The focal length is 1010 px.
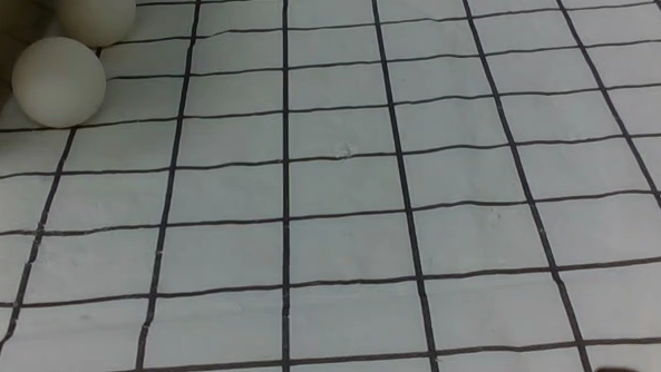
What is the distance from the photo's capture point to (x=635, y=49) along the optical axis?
49.0 cm

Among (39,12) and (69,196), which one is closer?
(69,196)

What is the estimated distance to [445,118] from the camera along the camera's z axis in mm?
448

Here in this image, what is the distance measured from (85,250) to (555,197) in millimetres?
184

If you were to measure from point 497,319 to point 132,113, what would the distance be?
0.207 m

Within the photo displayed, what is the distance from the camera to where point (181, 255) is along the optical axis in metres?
0.379

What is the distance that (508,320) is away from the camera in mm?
344

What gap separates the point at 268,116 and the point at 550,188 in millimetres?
132

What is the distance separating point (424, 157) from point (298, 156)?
0.176 ft

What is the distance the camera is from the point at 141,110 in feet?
1.531

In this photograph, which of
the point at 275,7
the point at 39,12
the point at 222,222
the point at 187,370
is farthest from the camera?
the point at 275,7

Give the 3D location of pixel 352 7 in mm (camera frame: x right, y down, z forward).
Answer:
(12, -96, 543)

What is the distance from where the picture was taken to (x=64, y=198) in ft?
1.352

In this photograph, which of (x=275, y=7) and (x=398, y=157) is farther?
(x=275, y=7)

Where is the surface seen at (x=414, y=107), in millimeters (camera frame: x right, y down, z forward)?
(38, -36, 457)

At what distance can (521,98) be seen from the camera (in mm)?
460

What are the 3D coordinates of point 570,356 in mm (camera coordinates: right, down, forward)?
(78, 56, 329)

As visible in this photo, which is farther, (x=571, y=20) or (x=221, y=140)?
(x=571, y=20)

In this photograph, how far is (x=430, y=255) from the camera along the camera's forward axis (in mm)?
372

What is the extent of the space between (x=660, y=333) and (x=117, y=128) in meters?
0.249

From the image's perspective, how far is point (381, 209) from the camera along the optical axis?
396 millimetres

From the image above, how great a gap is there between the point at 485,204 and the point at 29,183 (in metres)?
0.188

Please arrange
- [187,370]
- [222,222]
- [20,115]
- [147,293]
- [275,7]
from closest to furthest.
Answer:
[187,370]
[147,293]
[222,222]
[20,115]
[275,7]
